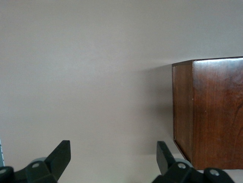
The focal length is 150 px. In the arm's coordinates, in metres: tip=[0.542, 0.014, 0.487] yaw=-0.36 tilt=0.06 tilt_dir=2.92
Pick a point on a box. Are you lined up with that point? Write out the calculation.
Box: at (212, 114)
Going straight down, the gripper lands at: (127, 96)
Gap right in the picture ≈ 0.258 m
Gap up in the picture ≈ -0.031 m
Picture right, in the arm's axes = (cos(yaw), sin(yaw)) = (cos(-0.36), sin(-0.36)) = (0.936, -0.352)
Picture up, in the arm's axes = (-sin(yaw), cos(yaw)) = (0.352, 0.936)
Move = gap right × picture right + gap up × picture up = 0.258 × (0.936, -0.352) + (-0.031) × (0.352, 0.936) = (0.231, -0.120) m
New position = tip + move = (0.542, 0.014) + (0.231, -0.120) = (0.773, -0.106) m
Distance to move = √(0.231² + (-0.120)²) = 0.260 m
Lined up (within 0.02 m)? 0.260 ≥ 0.02, so no
